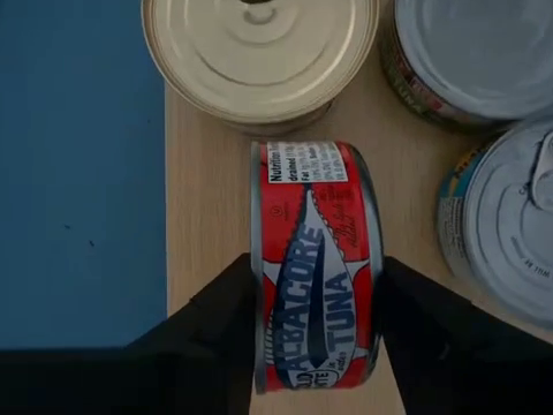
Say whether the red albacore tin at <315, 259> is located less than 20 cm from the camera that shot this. Yes
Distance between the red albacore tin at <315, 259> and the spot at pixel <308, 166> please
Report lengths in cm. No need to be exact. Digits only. 3
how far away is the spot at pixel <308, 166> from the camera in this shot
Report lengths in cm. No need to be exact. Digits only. 10
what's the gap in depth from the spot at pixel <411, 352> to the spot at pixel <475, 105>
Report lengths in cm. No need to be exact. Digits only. 6
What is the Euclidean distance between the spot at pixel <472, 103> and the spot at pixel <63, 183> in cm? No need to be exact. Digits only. 22
